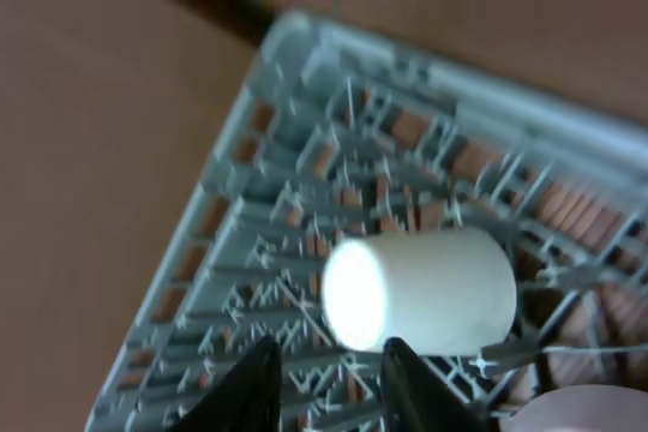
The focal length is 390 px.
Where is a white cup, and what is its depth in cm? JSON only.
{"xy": [421, 292], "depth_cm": 18.4}
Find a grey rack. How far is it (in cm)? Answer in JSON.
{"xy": [307, 156], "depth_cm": 39.0}
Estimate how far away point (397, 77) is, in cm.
27.7
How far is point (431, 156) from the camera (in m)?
0.312
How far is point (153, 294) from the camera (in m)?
0.381
